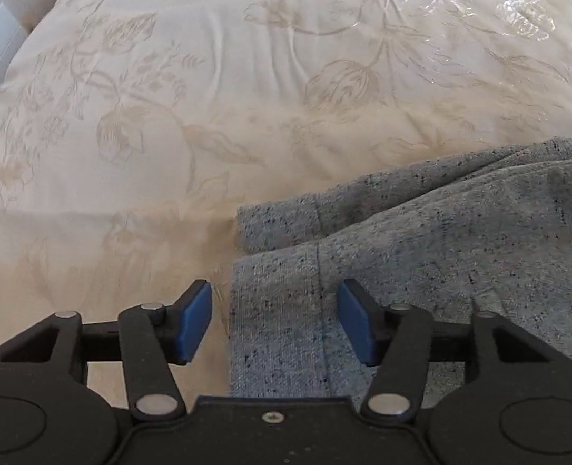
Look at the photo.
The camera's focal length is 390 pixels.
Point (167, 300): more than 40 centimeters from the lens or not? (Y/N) N
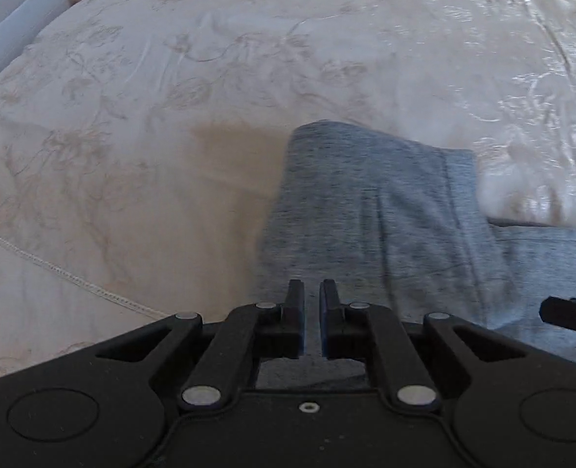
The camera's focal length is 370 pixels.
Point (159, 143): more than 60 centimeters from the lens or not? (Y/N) N
